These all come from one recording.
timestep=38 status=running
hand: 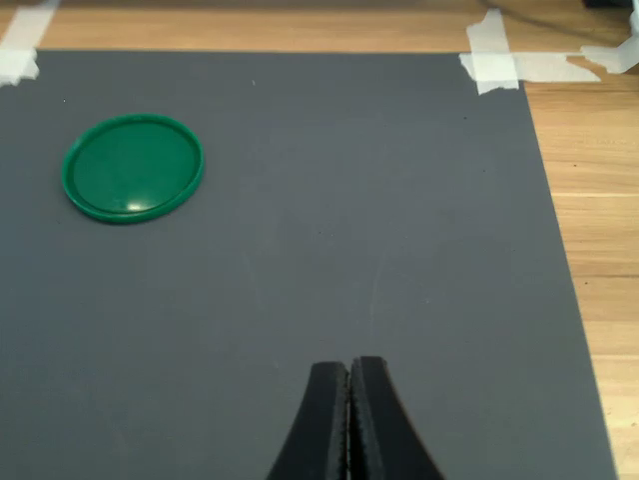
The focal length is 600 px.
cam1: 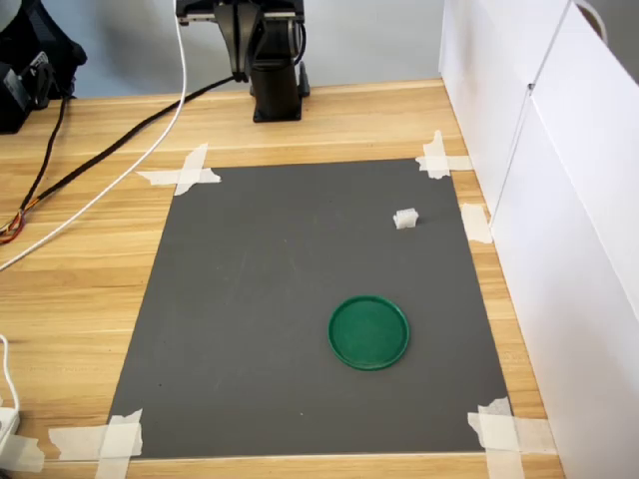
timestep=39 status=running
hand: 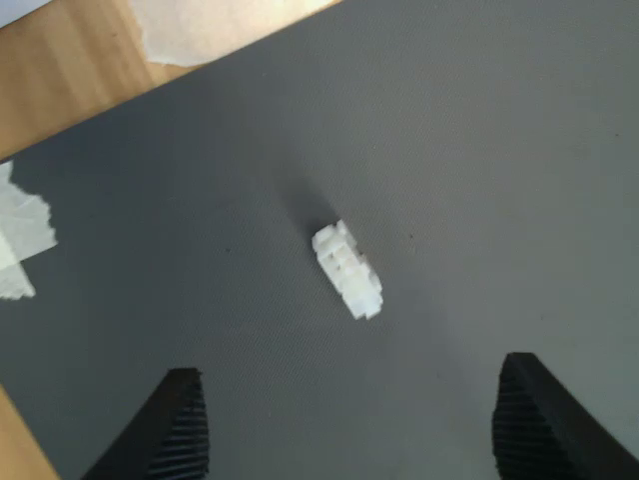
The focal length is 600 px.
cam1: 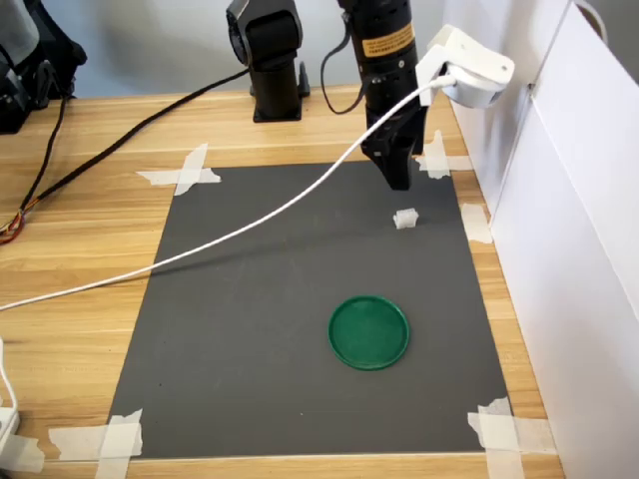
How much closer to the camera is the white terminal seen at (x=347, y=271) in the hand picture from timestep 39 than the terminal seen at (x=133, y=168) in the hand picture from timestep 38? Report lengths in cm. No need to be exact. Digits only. 20
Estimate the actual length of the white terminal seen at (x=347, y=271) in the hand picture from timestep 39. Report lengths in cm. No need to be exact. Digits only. 3
